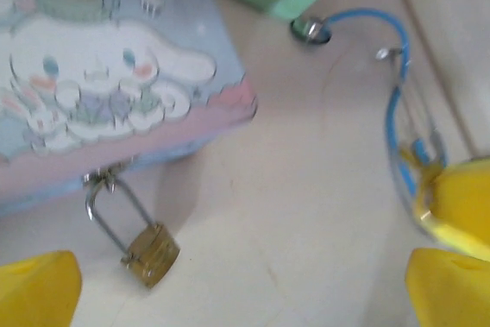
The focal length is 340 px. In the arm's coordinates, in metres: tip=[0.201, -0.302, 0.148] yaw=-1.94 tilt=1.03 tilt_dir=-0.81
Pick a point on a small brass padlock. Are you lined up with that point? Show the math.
Small brass padlock: pixel (152, 254)
Going straight down, the gripper lands at: (109, 283)
Error right in the image ≈ 0.016 m
Error up in the image ≈ 0.015 m
Image right, in the arm's axes = (cos(yaw), sin(yaw)) = (cos(-1.94), sin(-1.94)) = (-0.361, -0.933)
Image up, in the arm's axes = (-sin(yaw), cos(yaw)) = (0.933, -0.361)
Move = error right * image right + error up * image up = 0.016 * (-0.361, -0.933) + 0.015 * (0.933, -0.361) = (0.008, -0.020) m
New position = tip + move = (0.201, -0.302) + (0.008, -0.020) = (0.209, -0.322) m
Length of the move = sqrt(0.008^2 + (-0.020)^2) = 0.022 m
Lined up (within 0.02 m)? 0.022 >= 0.02, so no
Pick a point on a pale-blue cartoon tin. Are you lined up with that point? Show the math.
Pale-blue cartoon tin: pixel (72, 64)
Going straight down, the gripper lands at: (109, 283)
Error right in the image ≈ -0.048 m
Error up in the image ≈ 0.083 m
Image right, in the arm's axes = (cos(yaw), sin(yaw)) = (cos(-1.94), sin(-1.94)) = (-0.361, -0.933)
Image up, in the arm's axes = (-sin(yaw), cos(yaw)) = (0.933, -0.361)
Move = error right * image right + error up * image up = -0.048 * (-0.361, -0.933) + 0.083 * (0.933, -0.361) = (0.095, 0.015) m
New position = tip + move = (0.201, -0.302) + (0.095, 0.015) = (0.296, -0.287) m
Length of the move = sqrt(0.095^2 + 0.015^2) = 0.096 m
Lined up (within 0.02 m)? 0.096 >= 0.02, so no
